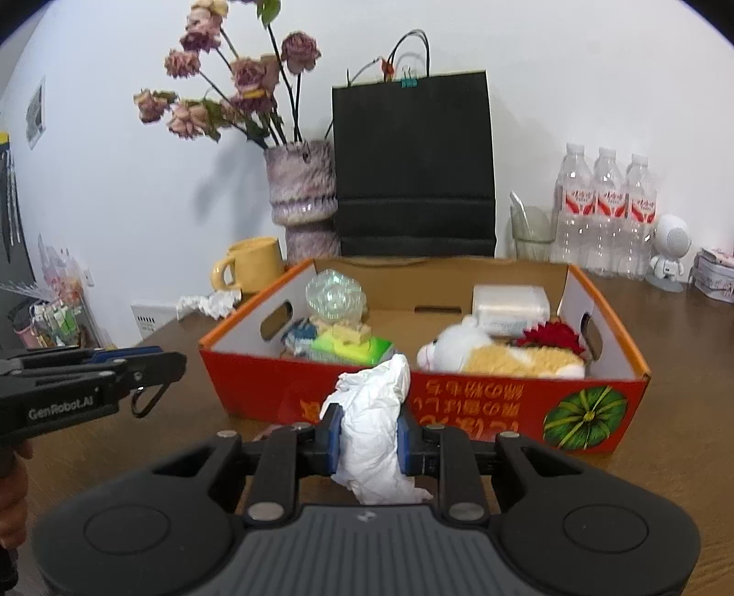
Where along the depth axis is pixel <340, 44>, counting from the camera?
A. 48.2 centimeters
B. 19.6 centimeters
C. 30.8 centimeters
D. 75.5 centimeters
A
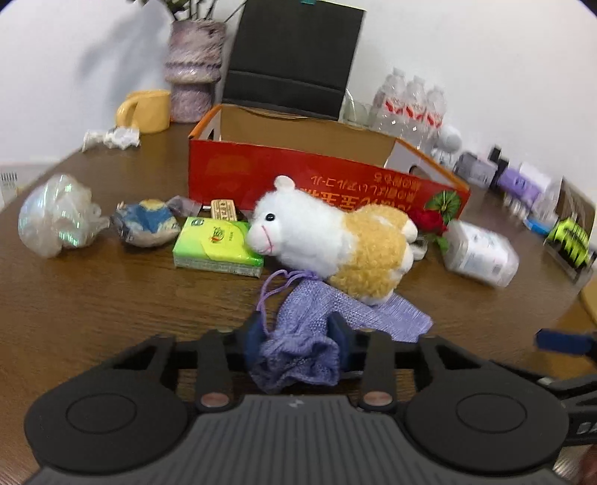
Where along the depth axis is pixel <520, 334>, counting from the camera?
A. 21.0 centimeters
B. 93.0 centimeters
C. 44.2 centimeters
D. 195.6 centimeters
A
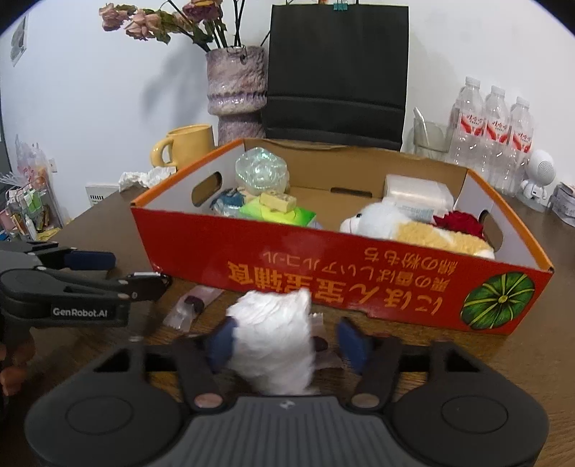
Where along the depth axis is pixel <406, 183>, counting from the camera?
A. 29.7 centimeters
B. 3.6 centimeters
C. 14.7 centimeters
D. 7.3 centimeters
A
